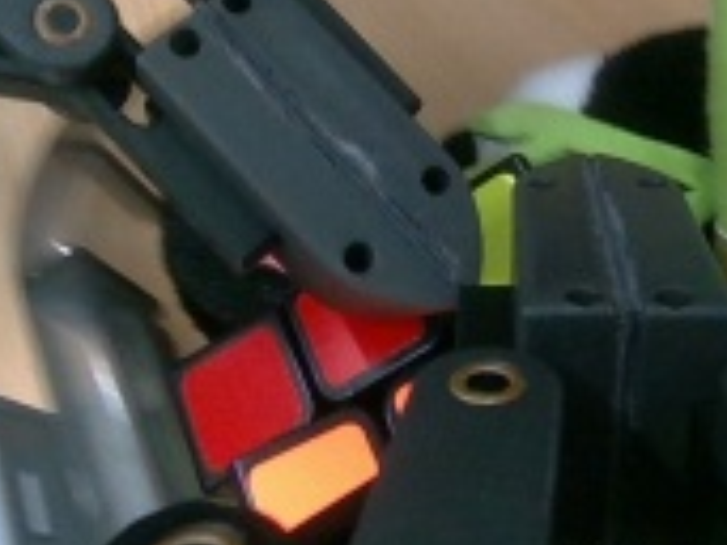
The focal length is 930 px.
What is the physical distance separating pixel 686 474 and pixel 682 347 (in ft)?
0.04

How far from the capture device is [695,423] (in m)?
0.07

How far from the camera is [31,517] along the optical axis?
0.15 metres

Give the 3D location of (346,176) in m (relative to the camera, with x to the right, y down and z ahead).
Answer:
(-0.001, -0.010, 0.099)

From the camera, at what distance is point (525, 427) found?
62mm

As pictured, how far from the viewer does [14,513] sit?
15.3 centimetres

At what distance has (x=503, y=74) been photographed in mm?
299

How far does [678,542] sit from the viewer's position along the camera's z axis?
0.255 feet

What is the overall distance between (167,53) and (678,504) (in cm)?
6.8

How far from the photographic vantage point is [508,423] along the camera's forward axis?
6.2 centimetres

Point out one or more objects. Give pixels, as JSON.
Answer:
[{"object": "cube", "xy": [274, 406]}]

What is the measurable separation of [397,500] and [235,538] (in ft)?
0.03

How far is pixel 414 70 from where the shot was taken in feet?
1.03

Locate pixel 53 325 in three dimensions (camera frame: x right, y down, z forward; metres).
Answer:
(-0.046, 0.008, 0.149)
